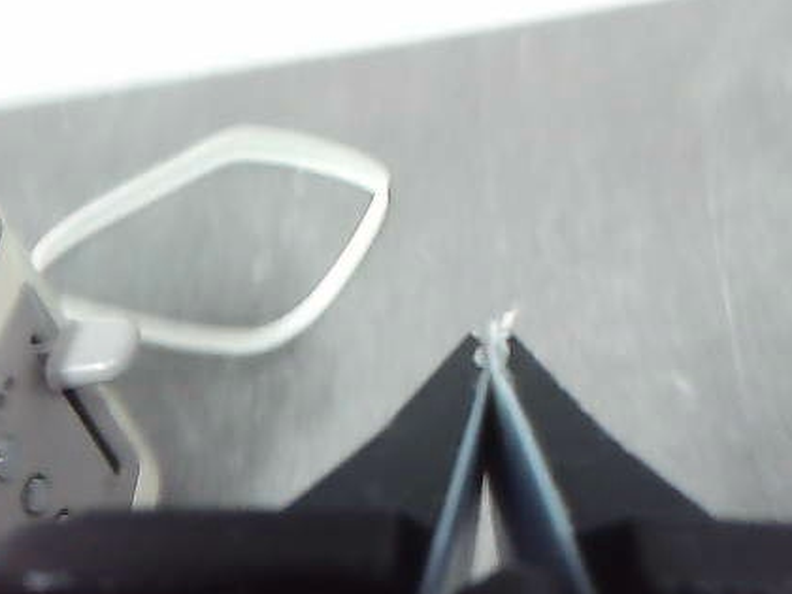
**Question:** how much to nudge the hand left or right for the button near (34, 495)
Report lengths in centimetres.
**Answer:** left 15.6

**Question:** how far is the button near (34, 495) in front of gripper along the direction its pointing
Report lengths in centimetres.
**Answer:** 11.2

